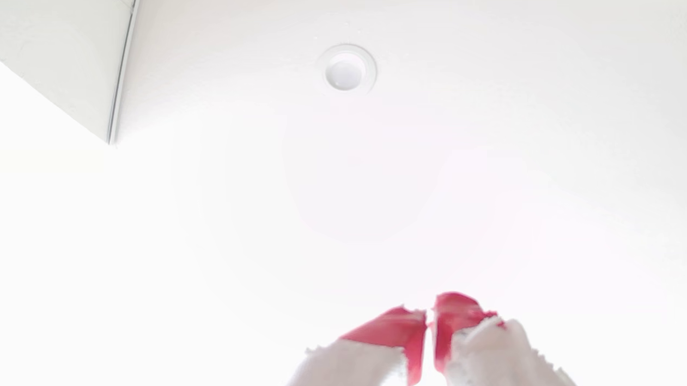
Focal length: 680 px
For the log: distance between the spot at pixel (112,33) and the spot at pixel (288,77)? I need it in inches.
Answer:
9.9
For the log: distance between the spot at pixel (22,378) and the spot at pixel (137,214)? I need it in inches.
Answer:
12.6
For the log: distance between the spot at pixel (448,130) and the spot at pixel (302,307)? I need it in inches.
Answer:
11.3
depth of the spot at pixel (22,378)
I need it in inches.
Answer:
33.5
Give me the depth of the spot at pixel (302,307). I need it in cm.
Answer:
82.5
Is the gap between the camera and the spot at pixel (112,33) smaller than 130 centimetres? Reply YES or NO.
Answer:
YES.
